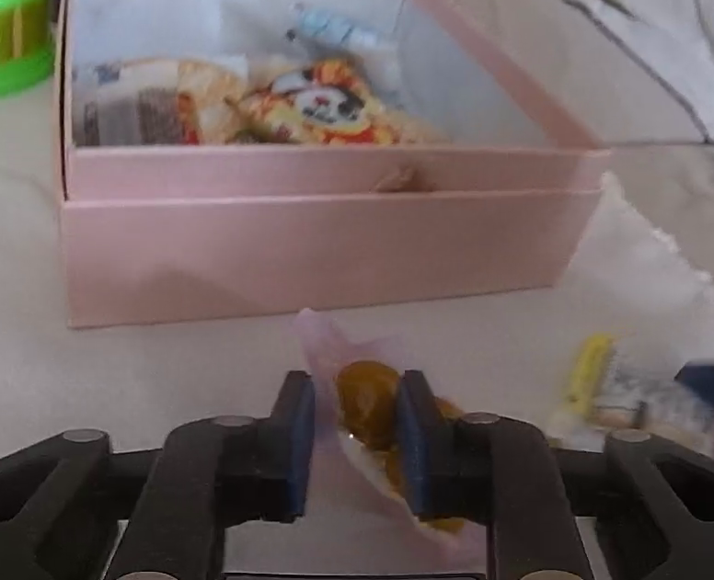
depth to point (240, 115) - 26.0 centimeters
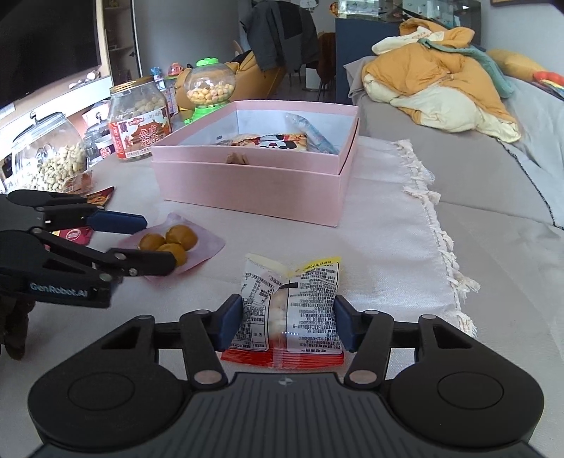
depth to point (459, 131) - 65.4 centimeters
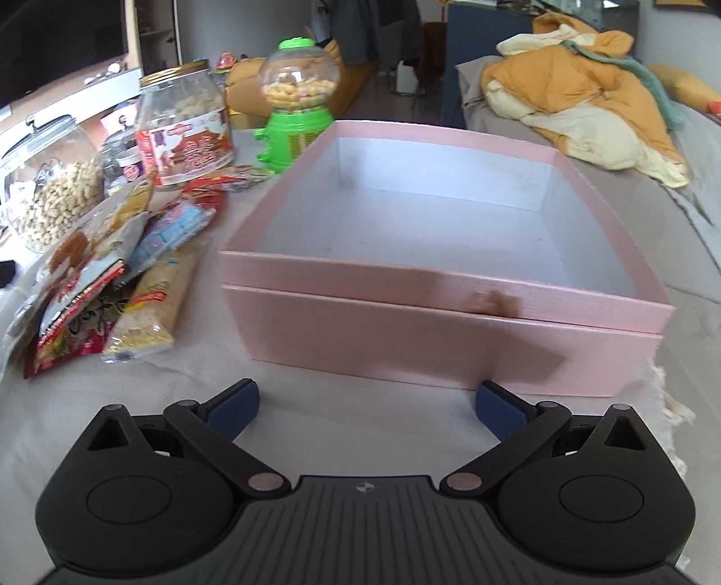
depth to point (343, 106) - 154.2 centimeters
